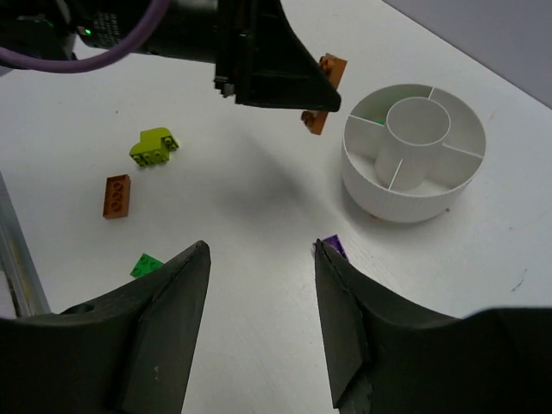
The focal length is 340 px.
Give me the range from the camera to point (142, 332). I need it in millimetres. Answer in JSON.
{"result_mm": 75}
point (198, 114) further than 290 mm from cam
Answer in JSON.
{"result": true}
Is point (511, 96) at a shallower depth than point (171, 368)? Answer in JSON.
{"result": false}
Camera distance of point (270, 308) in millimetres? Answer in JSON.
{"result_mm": 398}
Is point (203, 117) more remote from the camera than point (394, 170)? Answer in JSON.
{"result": true}
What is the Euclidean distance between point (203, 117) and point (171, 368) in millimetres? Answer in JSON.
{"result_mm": 488}
